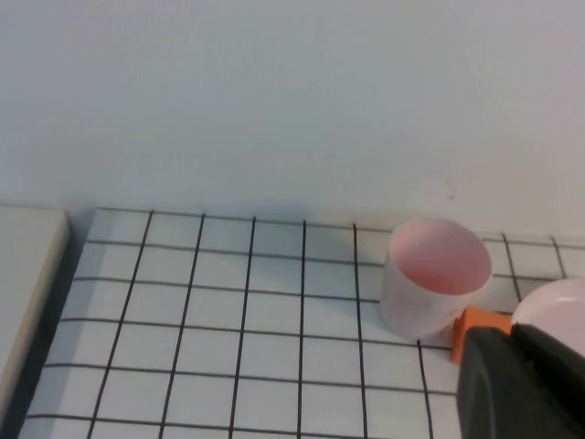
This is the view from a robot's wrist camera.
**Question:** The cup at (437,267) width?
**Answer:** approx. 7.5 centimeters

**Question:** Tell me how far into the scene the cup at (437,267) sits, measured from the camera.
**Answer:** approx. 48.1 centimeters

